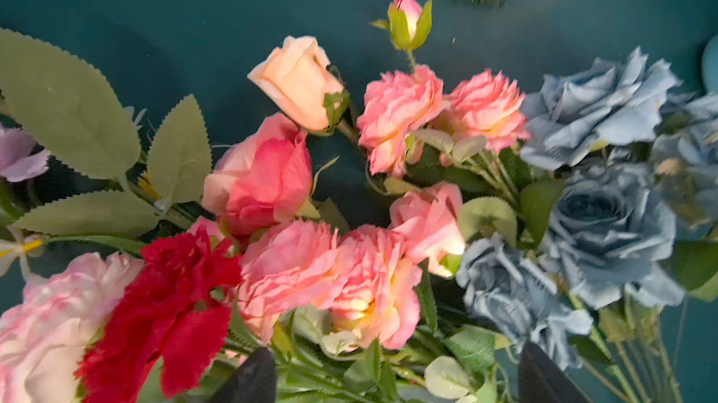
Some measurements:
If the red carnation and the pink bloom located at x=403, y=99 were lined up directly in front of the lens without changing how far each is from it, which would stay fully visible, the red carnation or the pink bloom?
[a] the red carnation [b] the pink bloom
a
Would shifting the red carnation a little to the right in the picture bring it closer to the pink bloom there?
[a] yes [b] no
a
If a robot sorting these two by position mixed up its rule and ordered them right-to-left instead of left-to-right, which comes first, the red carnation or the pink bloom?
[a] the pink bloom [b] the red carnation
a
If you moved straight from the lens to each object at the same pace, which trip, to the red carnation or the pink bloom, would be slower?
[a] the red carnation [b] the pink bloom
b
